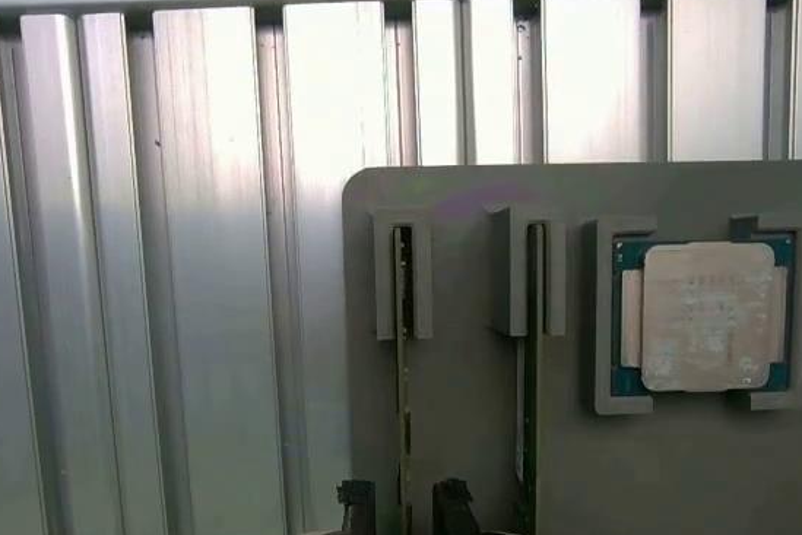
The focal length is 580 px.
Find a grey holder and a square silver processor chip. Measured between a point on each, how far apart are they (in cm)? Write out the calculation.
Grey holder: at (387, 218), depth ≈ 15.4 cm
Square silver processor chip: at (709, 301), depth ≈ 16.5 cm
Offset in the image plane ≈ 9.6 cm
Depth offset = 16.5 − 15.4 = 1.1 cm
Distance = √(offset in the image plane² + depth offset²) = √(9.6² + 1.1²) = 9.7 cm
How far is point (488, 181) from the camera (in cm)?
17.5
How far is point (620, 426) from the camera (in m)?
0.18
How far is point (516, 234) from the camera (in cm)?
15.5
